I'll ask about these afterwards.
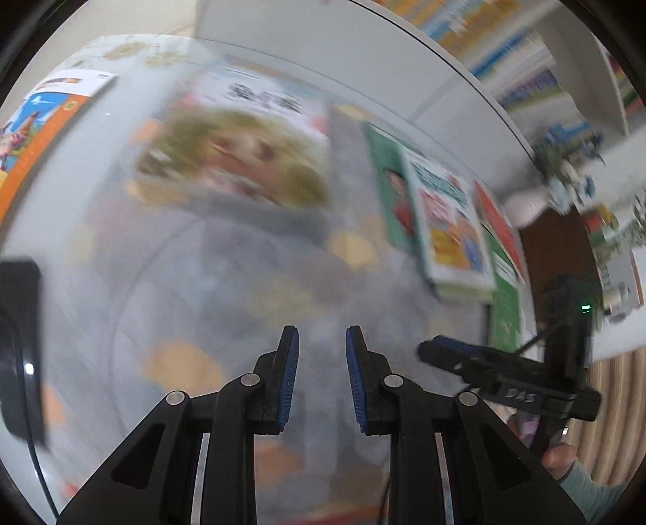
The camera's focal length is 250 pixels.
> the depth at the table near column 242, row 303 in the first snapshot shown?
The estimated depth of the table near column 242, row 303 in the first snapshot shown from the camera is 6.8 inches.
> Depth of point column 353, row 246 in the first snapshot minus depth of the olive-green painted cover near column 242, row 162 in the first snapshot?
Point column 353, row 246 in the first snapshot is more remote from the camera than the olive-green painted cover near column 242, row 162 in the first snapshot by 2.0 inches.
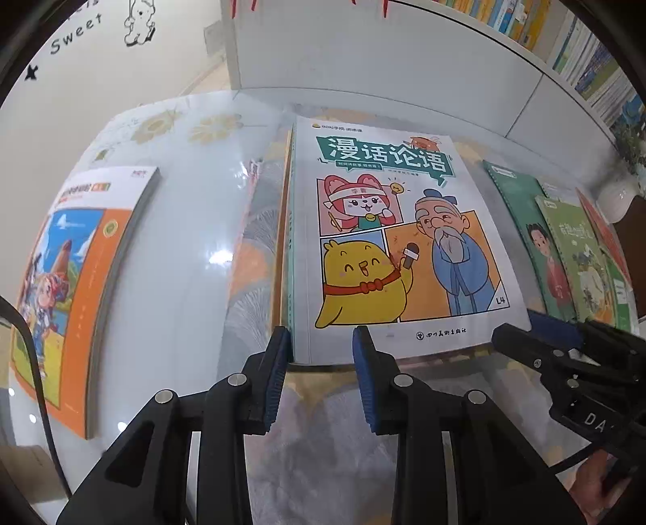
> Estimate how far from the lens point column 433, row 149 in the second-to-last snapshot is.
Point column 433, row 149 in the second-to-last snapshot lies at roughly 17.2 inches from the camera.
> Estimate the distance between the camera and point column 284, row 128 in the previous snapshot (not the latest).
From where the picture was taken, point column 284, row 128 in the previous snapshot (not the latest) is about 8.5 inches away.
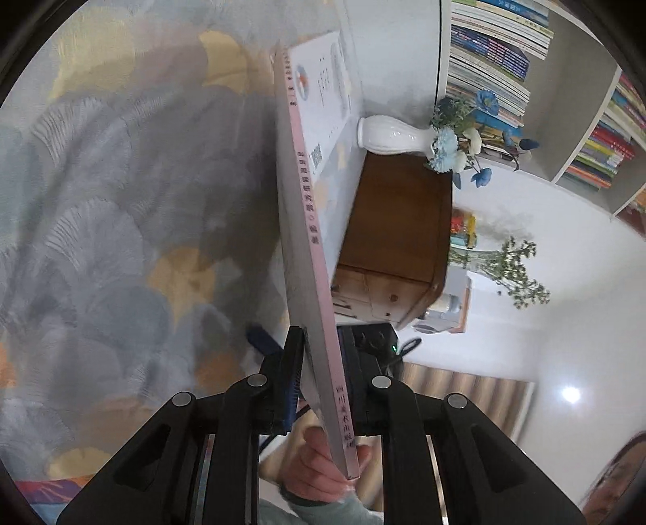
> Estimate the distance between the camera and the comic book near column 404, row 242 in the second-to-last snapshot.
The range from the camera to the comic book near column 404, row 242 in the second-to-last snapshot is 6.1 inches.
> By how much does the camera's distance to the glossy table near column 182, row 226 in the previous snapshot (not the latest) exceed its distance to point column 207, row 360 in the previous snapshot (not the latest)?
The depth of the glossy table near column 182, row 226 in the previous snapshot (not the latest) minus the depth of point column 207, row 360 in the previous snapshot (not the latest) comes out to 1.7 inches.
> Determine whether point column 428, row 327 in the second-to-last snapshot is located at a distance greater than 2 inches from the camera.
yep
